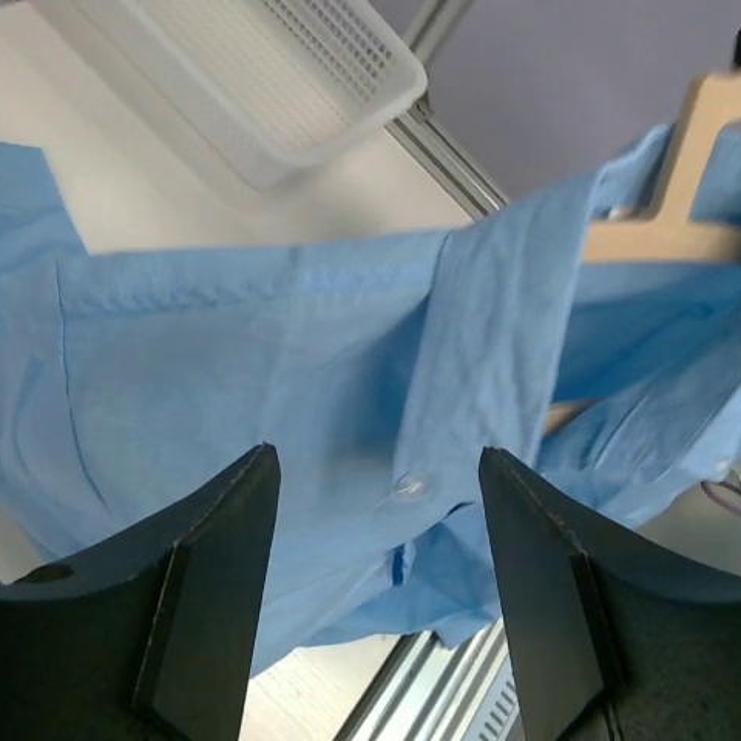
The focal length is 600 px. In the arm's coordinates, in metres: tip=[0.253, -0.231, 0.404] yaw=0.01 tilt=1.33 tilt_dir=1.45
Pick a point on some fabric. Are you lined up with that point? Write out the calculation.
Fabric: at (480, 328)
Where the gripper would land, going straight down: (147, 586)
Error right in the picture ≈ 0.047 m
Error up in the picture ≈ 0.057 m
Picture right, in the arm's axes = (cos(yaw), sin(yaw)) = (cos(0.01), sin(0.01)) = (1.000, 0.010)
Picture up, in the arm's axes = (-sin(yaw), cos(yaw)) = (-0.010, 1.000)
Move = error right * picture right + error up * picture up = 0.047 * (1.000, 0.010) + 0.057 * (-0.010, 1.000) = (0.046, 0.057) m
Goal = tip + move = (0.253, -0.231) + (0.046, 0.057) = (0.299, -0.174) m
Length of the move = sqrt(0.046^2 + 0.057^2) = 0.073 m
Lined up (within 0.02 m)? 0.073 >= 0.02, so no
